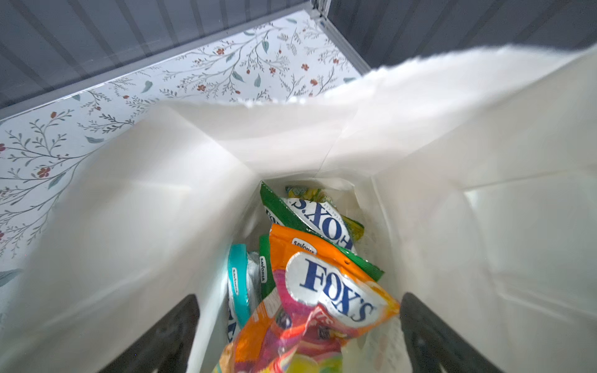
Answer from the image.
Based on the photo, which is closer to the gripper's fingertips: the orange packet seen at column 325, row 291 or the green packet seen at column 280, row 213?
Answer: the orange packet
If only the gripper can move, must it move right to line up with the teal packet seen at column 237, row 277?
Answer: no
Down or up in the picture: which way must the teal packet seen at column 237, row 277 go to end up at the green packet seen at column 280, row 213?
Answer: up
